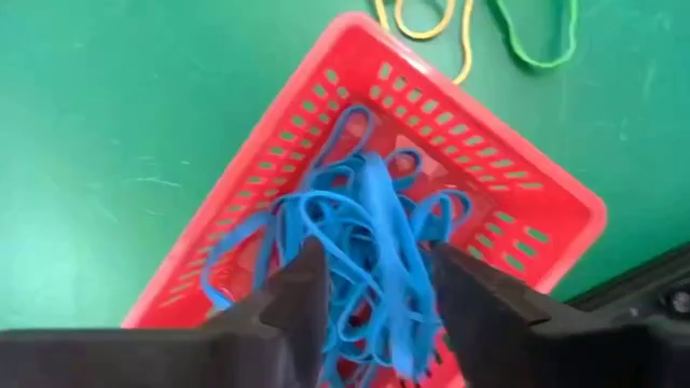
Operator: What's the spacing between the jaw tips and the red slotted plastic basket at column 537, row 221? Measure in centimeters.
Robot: 7.0
